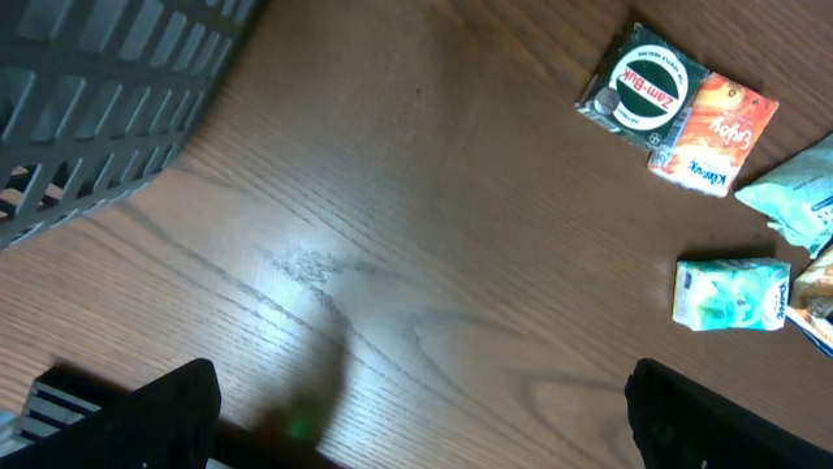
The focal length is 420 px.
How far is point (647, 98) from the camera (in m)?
0.29
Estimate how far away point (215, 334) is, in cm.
34.2
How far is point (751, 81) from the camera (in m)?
0.31
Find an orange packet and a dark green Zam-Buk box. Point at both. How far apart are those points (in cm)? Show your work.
Orange packet: at (698, 158), depth ≈ 29.4 cm
Dark green Zam-Buk box: at (643, 85), depth ≈ 28.7 cm
Difference in the image plane ≈ 6.4 cm
Depth difference = 29.4 − 28.7 = 0.7 cm
Straight-line distance = √(difference in the image plane² + depth difference²) = √(6.4² + 0.7²) = 6.4 cm
